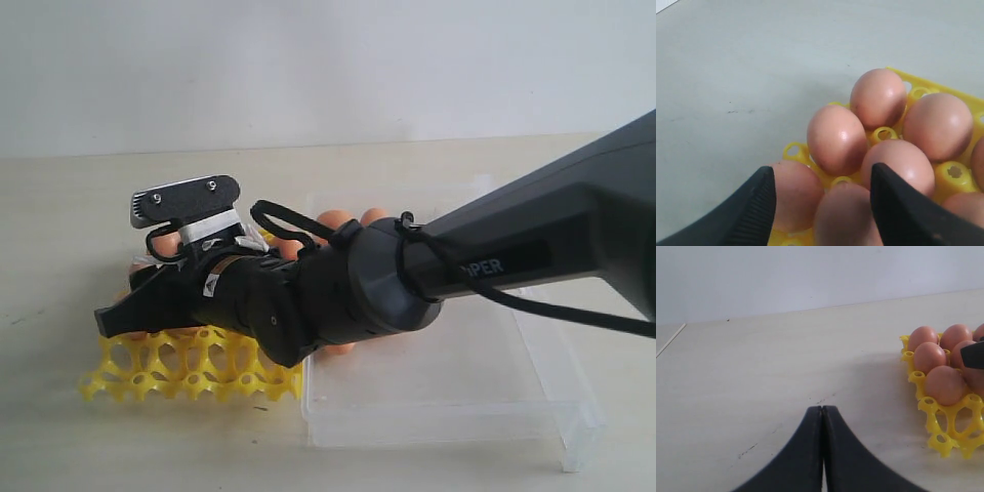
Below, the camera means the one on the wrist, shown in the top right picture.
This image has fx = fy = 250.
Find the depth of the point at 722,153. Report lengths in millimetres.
~268mm.

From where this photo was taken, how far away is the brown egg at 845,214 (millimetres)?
~120mm.

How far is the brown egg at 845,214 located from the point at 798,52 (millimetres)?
~269mm.

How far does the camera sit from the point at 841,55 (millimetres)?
~326mm.

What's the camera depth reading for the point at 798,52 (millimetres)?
~350mm.

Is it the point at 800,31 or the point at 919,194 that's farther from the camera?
The point at 800,31.

